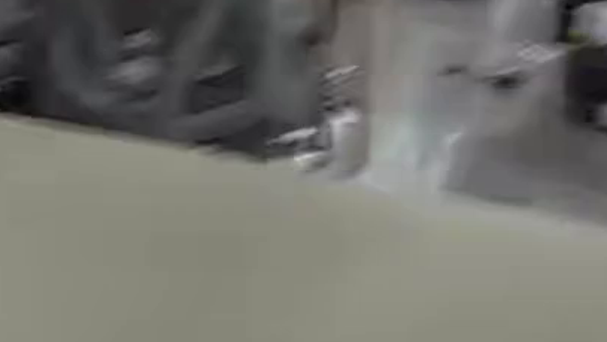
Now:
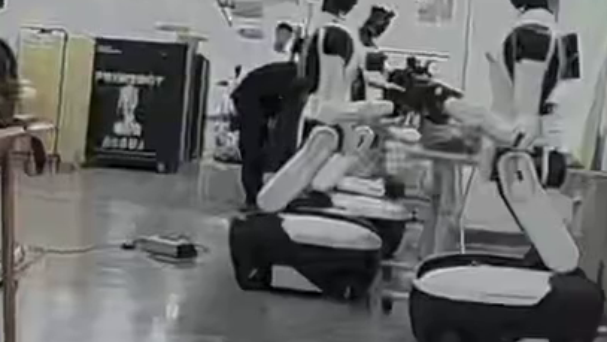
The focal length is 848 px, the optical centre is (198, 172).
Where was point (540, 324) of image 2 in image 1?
out of view
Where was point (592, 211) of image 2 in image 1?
out of view
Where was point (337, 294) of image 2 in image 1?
out of view
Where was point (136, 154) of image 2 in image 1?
out of view
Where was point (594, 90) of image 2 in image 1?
out of view
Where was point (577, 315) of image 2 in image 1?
out of view
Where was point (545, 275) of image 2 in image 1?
out of view
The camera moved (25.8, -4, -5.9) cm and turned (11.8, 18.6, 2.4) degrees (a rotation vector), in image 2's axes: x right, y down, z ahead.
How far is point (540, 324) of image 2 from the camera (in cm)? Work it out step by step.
In image 1: out of view, so can't triangulate
Depth ≈ 277.2 cm
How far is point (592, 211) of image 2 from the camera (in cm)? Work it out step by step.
In image 1: out of view, so can't triangulate
Depth ≈ 349.5 cm
